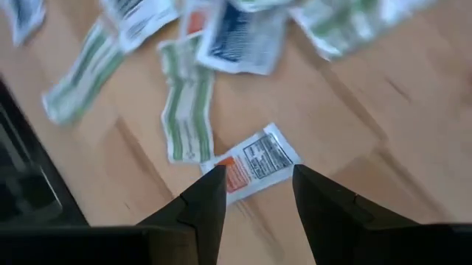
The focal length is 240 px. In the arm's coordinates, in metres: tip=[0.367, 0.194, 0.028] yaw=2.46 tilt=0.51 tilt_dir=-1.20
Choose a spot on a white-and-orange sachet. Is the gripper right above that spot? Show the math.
White-and-orange sachet: at (254, 163)
Going straight down, the gripper lands at: (282, 159)
Error right in the picture: about -0.017 m
Error up in the picture: about -0.005 m
Picture right, in the arm's axes = (cos(yaw), sin(yaw)) = (cos(2.46), sin(2.46)) = (-0.777, 0.630)
Picture up, in the arm's axes = (-sin(yaw), cos(yaw)) = (-0.630, -0.777)
Move = error right * picture right + error up * picture up = -0.017 * (-0.777, 0.630) + (-0.005) * (-0.630, -0.777) = (0.016, -0.007) m
Target = tip + move = (0.367, 0.194) + (0.016, -0.007) = (0.383, 0.187) m
Length of the move = sqrt(0.016^2 + (-0.007)^2) = 0.017 m
Lined up (within 0.02 m)? 0.017 < 0.02, so yes
